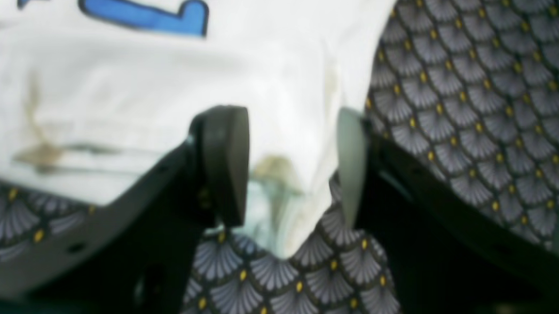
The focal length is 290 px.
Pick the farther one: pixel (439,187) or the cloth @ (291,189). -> cloth @ (291,189)
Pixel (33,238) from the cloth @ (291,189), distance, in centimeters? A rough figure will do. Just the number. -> 14
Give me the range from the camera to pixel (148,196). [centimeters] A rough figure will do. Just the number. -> 7
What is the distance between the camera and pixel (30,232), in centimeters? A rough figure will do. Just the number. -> 16
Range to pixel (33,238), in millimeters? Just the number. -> 163
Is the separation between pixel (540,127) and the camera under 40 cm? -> yep
